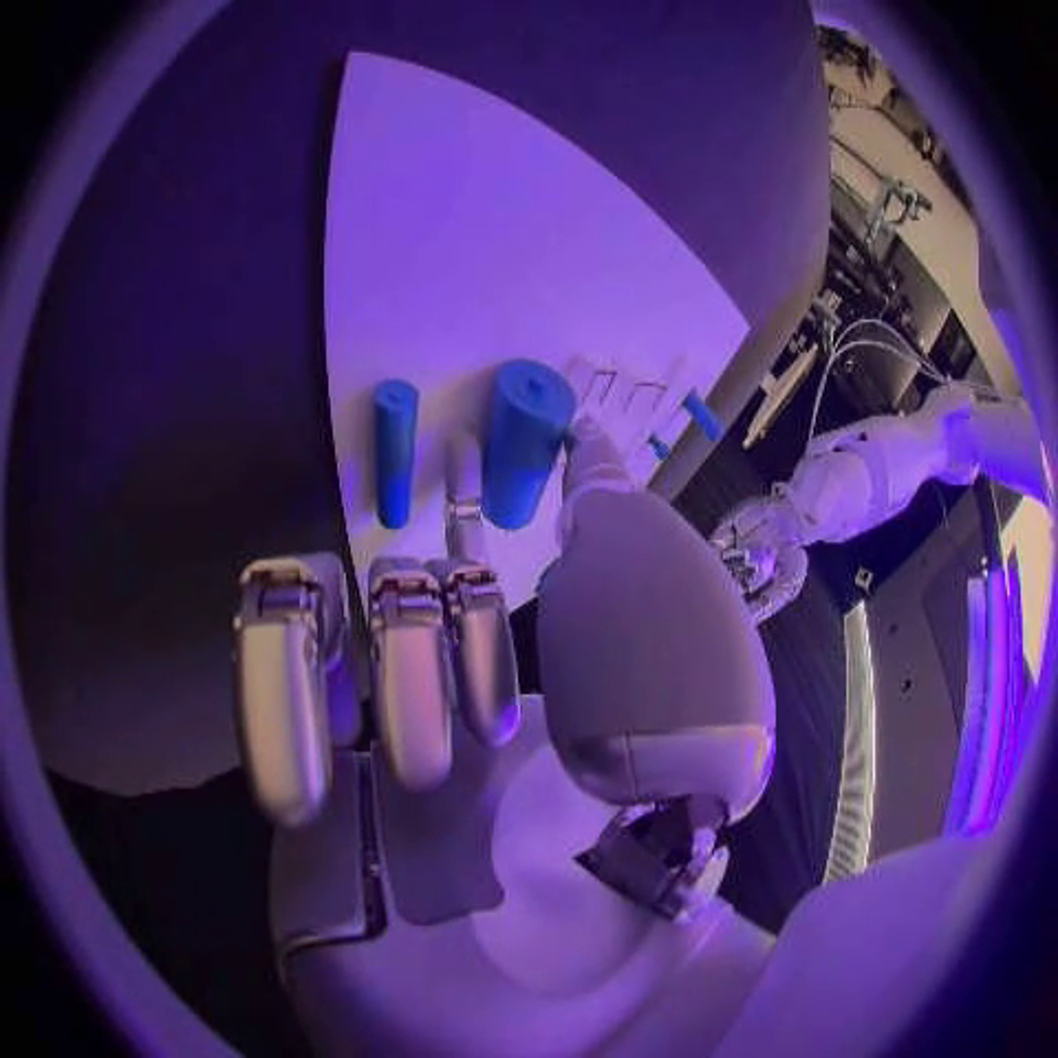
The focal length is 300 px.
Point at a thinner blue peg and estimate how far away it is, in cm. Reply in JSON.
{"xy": [395, 452], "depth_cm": 8.8}
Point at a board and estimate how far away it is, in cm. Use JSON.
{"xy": [508, 245], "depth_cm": 8.1}
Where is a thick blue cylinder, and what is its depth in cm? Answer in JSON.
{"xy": [525, 441], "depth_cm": 11.5}
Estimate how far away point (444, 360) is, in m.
0.097
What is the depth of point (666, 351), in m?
0.183
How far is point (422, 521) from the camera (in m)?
0.149
